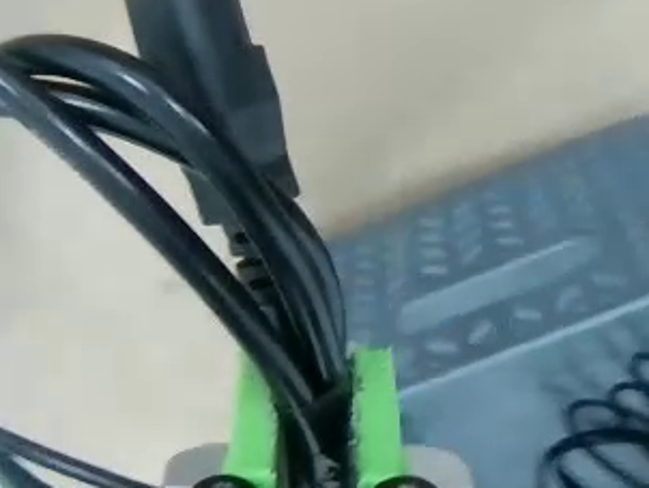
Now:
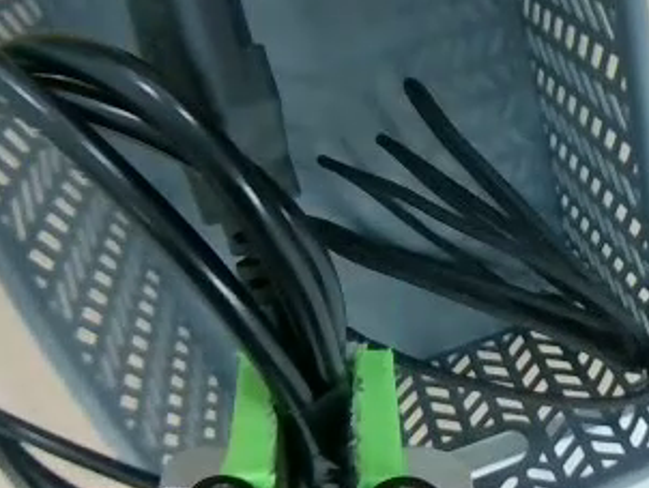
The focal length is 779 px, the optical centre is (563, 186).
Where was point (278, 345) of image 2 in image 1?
on the gripper
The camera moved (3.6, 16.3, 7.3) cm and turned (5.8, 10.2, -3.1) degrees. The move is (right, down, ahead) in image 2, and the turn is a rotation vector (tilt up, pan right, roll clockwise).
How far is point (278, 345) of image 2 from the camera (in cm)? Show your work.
Same point in image 1: it moves with the camera, so can't triangulate
Depth by eye ≈ 11.2 cm
